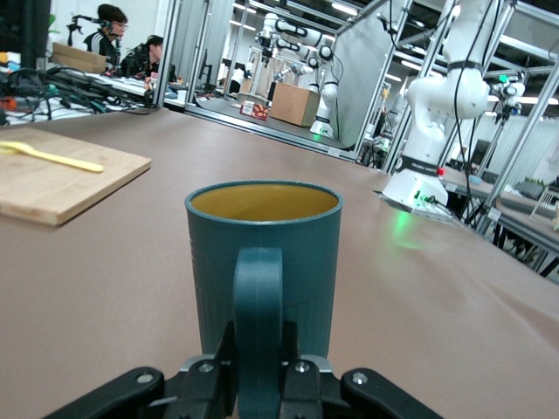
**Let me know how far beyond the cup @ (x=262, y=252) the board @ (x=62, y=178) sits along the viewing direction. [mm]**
336 mm

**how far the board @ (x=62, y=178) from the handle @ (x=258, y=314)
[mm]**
467 mm

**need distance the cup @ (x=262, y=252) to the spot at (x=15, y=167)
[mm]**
488 mm

